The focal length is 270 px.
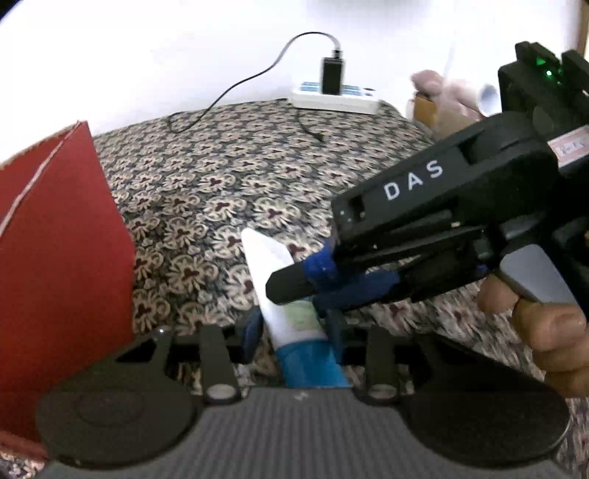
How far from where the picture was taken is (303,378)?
117 mm

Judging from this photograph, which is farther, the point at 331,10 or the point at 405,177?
the point at 331,10

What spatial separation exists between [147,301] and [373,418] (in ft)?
0.628

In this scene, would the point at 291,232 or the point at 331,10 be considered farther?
the point at 331,10

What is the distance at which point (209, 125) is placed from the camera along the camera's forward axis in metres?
0.416

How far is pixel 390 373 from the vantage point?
6.6 cm

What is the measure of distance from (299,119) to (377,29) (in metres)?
0.295

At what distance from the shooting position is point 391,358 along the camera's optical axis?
7.4cm

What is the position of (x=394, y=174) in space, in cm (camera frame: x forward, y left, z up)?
(8.3, -2.9, 2.2)

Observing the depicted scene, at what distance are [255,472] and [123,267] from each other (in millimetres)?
193

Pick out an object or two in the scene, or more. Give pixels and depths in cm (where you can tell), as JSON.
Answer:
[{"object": "white tube", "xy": [265, 259]}, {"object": "red box", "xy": [62, 258]}, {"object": "white power strip", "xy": [335, 99], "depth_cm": 44.1}, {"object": "patterned cloth", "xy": [235, 172], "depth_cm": 30.7}]

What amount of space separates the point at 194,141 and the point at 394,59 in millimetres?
466

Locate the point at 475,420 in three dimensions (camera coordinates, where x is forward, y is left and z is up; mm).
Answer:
(41, -37, -38)

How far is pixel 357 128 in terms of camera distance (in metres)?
0.411

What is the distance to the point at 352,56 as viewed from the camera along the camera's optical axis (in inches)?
18.59

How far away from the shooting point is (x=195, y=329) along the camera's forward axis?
0.565 feet

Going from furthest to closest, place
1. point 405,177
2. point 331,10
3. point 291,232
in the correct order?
point 331,10 → point 291,232 → point 405,177

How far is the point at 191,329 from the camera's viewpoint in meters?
0.171
